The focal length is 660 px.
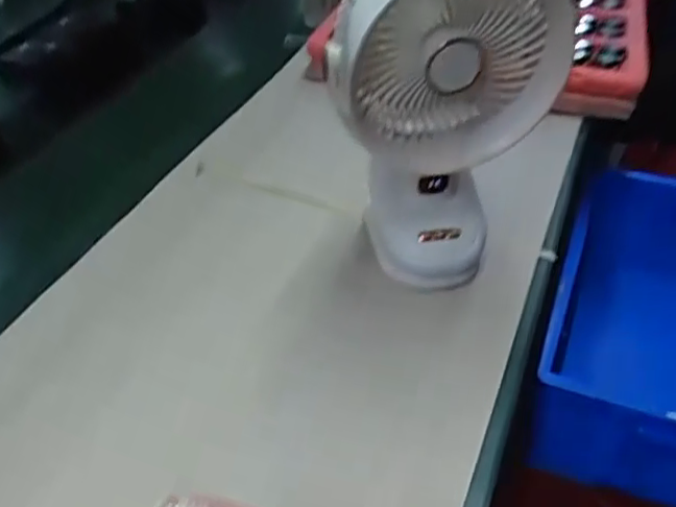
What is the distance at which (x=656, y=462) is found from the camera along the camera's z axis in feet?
2.117

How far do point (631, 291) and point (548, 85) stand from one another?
18.02 inches

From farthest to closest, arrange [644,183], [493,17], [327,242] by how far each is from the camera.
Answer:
[644,183] → [327,242] → [493,17]

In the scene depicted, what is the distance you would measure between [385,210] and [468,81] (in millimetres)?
126

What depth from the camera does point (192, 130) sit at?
3.478 feet

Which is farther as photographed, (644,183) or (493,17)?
(644,183)

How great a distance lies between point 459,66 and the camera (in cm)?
45.5

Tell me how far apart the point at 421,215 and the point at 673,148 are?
2.887ft

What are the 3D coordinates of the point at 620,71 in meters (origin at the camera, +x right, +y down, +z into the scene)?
(0.301, -0.195, 0.748)

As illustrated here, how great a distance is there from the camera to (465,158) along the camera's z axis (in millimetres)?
507

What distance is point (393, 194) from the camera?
54.4cm

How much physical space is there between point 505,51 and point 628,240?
0.449 m

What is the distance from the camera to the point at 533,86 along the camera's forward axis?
1.626 ft

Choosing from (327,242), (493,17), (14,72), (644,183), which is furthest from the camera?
(14,72)

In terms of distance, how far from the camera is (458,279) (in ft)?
1.805

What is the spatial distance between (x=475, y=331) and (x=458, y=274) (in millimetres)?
64

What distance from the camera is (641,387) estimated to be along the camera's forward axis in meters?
0.906

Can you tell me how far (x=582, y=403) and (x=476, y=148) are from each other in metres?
0.279

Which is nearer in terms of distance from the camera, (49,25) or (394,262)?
(394,262)

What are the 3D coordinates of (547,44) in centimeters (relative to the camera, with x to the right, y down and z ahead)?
(14.4, -14.5, 48.1)

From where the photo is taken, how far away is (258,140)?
1007 mm

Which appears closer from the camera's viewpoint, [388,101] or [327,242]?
[388,101]

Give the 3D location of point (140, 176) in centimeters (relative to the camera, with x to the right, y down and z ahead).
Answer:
(-33.9, -13.1, 112.2)
